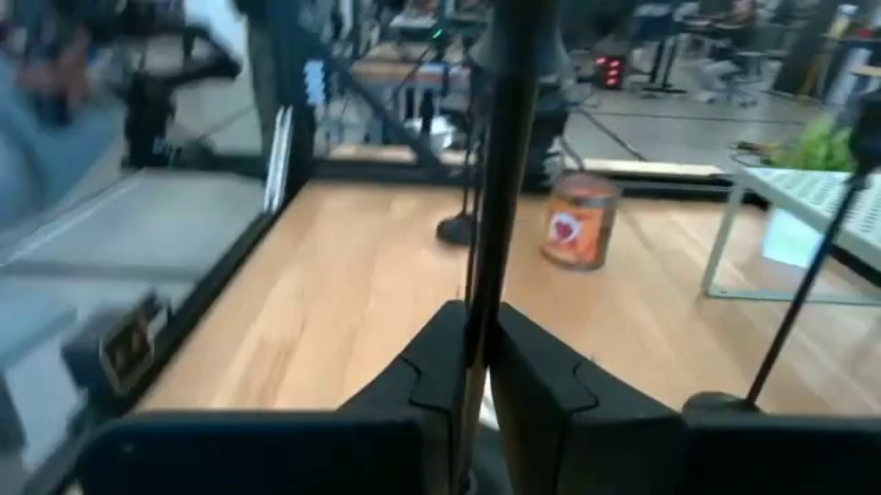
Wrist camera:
**I need the length of the orange jar. (in cm) Leave out the unit.**
11.1

**From this vantage point, how far off is the orange jar in cm? Leave out the unit.**
47.4

**How wide is the orange jar, so I know how far to open the claw in cm? Leave out the unit.**
6.9

